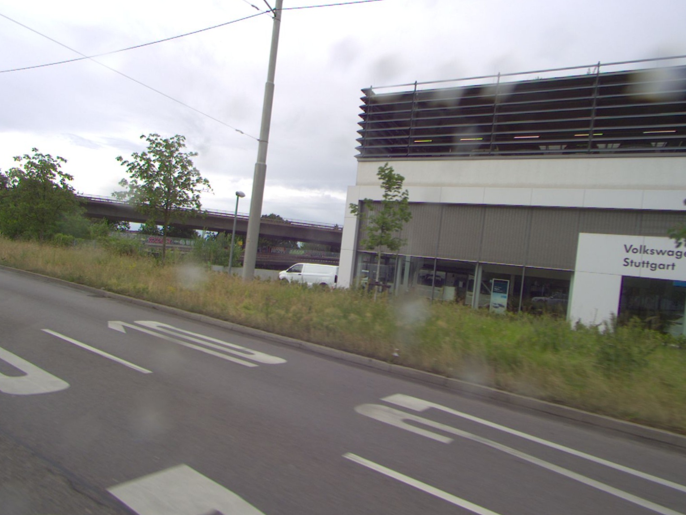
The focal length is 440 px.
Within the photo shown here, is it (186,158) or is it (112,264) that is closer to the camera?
(112,264)

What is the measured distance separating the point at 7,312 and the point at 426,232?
2091 centimetres

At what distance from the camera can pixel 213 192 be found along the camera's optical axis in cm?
2041

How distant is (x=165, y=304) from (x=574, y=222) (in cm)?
1971

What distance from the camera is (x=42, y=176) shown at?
23054 millimetres

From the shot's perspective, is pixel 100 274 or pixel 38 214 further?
pixel 38 214

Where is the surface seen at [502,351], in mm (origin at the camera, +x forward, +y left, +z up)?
(8514, -3042, -1743)

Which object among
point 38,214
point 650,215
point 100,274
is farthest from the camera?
point 38,214

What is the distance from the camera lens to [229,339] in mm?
8688

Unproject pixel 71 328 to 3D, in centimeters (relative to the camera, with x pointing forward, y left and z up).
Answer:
(763, 480, -122)

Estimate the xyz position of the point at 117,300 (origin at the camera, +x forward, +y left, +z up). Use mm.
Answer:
(12332, 6415, -1188)

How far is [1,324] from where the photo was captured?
7.11 metres

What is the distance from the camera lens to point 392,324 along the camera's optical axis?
9.05 m

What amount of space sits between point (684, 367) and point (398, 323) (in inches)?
208

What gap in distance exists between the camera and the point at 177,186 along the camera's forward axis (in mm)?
20047

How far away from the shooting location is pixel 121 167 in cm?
1858

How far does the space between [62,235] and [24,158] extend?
36.3ft

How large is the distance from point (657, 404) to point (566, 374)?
3.95ft

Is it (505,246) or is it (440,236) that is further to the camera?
(440,236)

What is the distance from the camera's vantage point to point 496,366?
25.0 feet

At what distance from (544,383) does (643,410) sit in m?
1.28

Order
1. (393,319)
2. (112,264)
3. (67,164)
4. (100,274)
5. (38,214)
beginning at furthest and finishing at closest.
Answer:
(67,164), (38,214), (112,264), (100,274), (393,319)

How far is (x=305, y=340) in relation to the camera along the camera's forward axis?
29.2 ft
